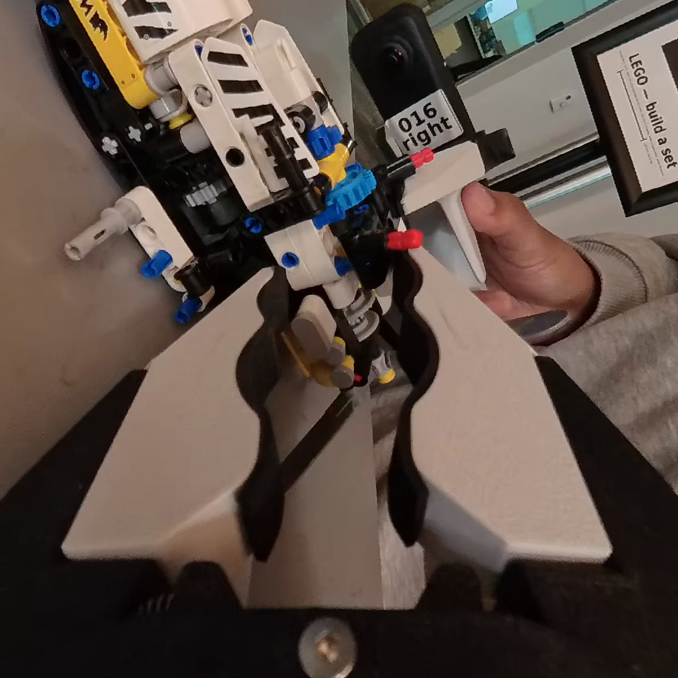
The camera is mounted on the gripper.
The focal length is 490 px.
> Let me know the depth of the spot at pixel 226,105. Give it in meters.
0.122 meters
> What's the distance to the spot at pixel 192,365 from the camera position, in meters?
0.094 meters
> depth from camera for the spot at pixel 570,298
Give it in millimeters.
288 millimeters
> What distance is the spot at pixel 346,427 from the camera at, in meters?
0.225 meters
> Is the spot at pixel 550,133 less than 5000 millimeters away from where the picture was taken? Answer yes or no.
yes
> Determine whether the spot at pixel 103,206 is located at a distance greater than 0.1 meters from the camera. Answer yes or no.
yes
